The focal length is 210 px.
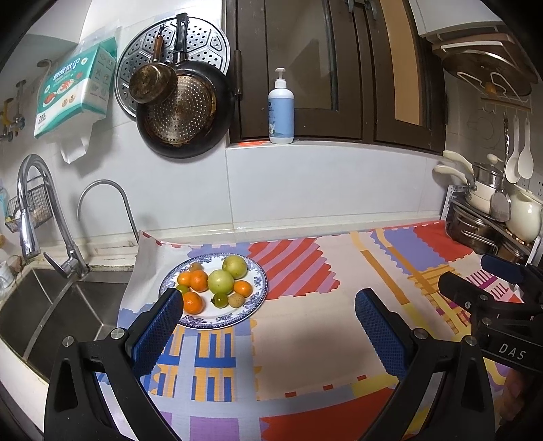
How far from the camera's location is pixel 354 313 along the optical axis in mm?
325

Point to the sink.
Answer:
(68, 305)

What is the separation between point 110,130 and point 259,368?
603mm

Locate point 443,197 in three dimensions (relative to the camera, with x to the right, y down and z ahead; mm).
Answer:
(635, -119, 556)

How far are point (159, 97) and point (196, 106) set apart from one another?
0.270 ft

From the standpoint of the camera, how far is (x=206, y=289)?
38.9 cm

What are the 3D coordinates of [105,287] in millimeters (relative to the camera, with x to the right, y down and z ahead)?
(-430, 150, 410)

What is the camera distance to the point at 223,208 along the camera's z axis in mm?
506

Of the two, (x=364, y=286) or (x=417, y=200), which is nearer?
(x=364, y=286)

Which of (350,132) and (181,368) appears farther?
(350,132)

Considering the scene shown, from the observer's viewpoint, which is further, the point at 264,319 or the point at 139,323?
the point at 264,319

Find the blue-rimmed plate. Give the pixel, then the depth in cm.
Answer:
(257, 291), 37.9 cm

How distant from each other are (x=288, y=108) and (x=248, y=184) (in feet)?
0.673

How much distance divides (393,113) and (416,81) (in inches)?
7.32

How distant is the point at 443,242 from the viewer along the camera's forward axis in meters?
0.500

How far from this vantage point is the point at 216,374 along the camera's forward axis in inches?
9.31

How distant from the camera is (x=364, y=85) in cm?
43.9

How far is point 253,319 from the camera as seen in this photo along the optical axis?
0.331m

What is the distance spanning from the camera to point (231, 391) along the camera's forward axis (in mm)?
214
